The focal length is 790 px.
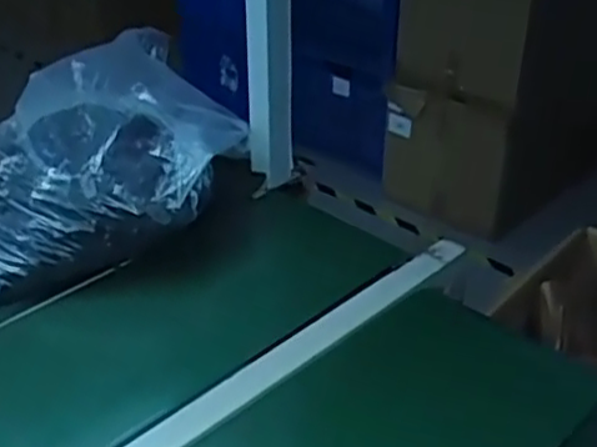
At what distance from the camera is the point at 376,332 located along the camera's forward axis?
908 mm

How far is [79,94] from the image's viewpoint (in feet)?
3.41

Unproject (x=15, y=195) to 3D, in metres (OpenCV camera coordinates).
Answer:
(-0.331, -0.033, 0.900)

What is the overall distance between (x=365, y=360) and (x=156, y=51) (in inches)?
20.20

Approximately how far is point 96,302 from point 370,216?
1402 mm

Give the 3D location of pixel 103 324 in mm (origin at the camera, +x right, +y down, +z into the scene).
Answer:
(-242, 124, 956)

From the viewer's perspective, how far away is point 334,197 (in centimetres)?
230.9

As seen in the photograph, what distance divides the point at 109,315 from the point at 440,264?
0.42 metres

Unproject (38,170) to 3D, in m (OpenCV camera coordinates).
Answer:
(-0.305, -0.062, 0.903)

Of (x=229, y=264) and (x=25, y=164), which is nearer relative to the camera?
(x=25, y=164)

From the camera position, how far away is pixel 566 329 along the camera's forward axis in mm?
1396

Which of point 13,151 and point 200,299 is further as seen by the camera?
point 200,299

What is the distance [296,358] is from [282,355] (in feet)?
0.06

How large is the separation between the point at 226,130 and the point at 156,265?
0.20 metres

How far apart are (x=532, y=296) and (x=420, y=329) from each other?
515mm

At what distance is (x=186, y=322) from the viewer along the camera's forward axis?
102.8cm

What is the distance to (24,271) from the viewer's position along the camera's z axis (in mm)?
885

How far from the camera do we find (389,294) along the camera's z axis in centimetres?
95.2

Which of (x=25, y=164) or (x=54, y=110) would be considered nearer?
(x=25, y=164)

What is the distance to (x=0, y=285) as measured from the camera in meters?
0.89

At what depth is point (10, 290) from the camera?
88.7cm
